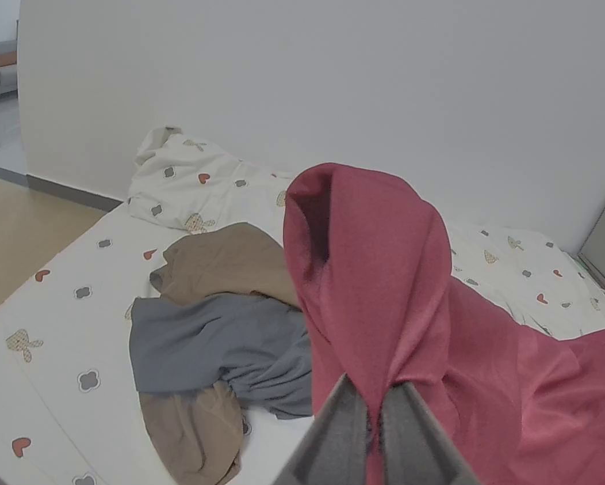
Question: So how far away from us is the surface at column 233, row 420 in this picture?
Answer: That's 41.1 cm.

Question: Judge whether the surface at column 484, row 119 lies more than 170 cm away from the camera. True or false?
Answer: False

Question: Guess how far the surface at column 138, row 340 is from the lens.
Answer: Approximately 47.9 cm.

